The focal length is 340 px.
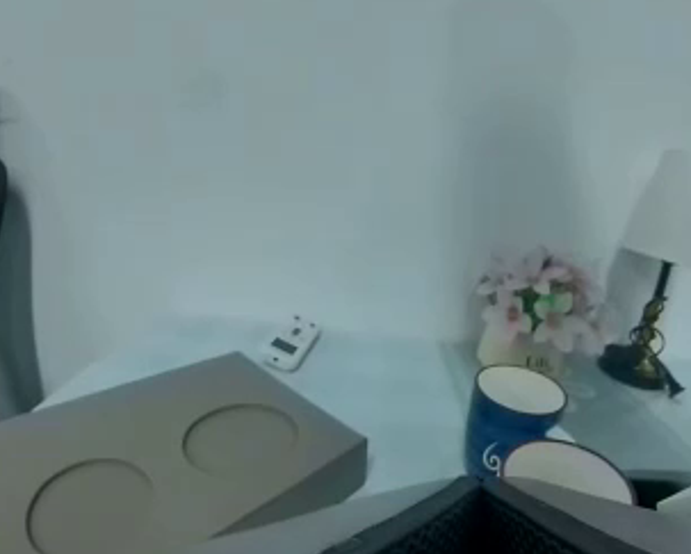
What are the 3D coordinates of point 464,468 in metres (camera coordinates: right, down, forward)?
(0.095, 0.170, 0.264)

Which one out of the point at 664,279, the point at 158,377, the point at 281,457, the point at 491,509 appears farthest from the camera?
the point at 664,279

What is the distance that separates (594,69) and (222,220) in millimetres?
609

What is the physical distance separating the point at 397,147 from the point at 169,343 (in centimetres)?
40.3

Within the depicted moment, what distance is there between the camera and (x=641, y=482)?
12.2 centimetres

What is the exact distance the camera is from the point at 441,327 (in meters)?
0.525

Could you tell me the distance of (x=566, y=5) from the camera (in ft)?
1.274

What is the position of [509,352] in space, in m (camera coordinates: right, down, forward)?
(0.205, 0.096, 0.397)

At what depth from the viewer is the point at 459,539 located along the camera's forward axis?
0.078 m

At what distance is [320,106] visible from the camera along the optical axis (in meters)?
0.478

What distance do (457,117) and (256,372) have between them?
412 millimetres

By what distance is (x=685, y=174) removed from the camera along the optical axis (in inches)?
12.95

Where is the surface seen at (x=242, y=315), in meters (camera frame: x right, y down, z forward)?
(-0.161, 0.058, 0.562)

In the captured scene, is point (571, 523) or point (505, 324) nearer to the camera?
point (571, 523)

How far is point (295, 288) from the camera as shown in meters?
0.541

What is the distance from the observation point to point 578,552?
4.8cm

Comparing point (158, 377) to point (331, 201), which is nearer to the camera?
point (158, 377)

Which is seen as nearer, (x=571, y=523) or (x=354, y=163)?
(x=571, y=523)

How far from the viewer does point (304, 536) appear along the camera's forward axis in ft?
0.238

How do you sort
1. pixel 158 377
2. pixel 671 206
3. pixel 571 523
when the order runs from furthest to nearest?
1. pixel 671 206
2. pixel 158 377
3. pixel 571 523

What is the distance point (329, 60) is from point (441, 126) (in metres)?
0.181

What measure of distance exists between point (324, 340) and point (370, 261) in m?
0.133

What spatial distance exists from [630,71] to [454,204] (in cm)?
37.9
